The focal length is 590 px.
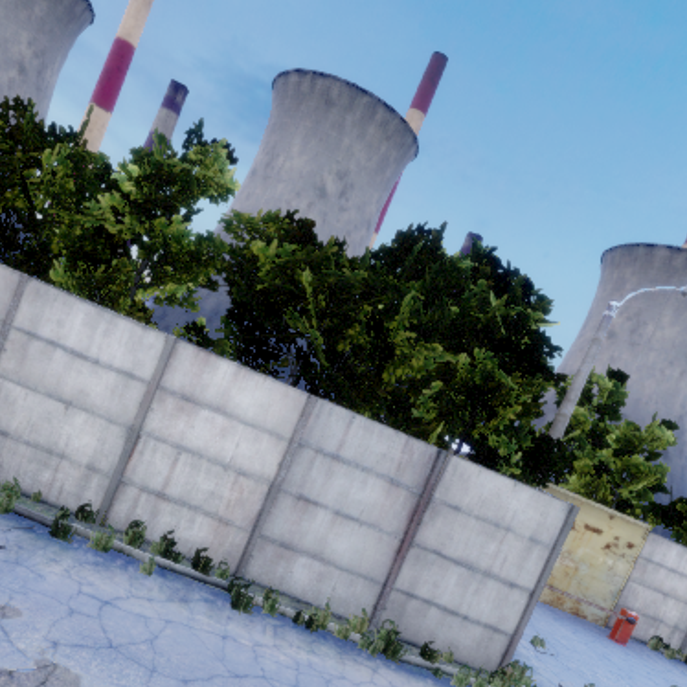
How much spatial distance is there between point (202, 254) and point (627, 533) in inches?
672

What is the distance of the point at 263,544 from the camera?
35.0 ft

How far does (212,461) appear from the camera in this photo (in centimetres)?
1060

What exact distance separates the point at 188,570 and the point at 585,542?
15.5 meters

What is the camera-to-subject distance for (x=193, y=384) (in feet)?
34.9

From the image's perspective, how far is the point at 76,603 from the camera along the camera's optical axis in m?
7.35

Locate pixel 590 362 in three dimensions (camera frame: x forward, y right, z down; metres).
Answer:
(15.70, 6.41, 0.62)

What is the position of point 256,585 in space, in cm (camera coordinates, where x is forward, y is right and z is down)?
(1055, -167, 461)

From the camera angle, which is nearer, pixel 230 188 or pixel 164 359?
pixel 164 359

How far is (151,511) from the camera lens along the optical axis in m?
10.4

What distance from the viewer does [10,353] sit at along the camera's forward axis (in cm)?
1030

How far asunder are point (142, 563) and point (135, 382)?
3190mm

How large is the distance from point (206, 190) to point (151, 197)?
1.11m

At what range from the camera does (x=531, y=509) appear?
11.2m

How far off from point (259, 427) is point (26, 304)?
15.2 feet

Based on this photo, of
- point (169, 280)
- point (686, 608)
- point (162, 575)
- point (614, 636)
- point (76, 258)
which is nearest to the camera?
point (162, 575)

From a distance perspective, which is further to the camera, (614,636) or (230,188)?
(614,636)

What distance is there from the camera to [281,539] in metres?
10.7

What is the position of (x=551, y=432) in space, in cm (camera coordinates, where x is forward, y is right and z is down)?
(1555, 546, 244)

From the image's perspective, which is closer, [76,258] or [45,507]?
[45,507]

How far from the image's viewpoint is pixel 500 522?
11.1 metres

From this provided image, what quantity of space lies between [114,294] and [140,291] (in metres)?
2.57

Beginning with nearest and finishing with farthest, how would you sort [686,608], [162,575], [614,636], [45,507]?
1. [162,575]
2. [45,507]
3. [614,636]
4. [686,608]
